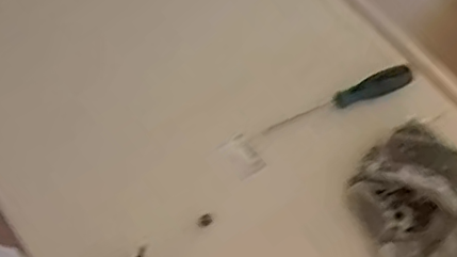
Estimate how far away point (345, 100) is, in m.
0.817
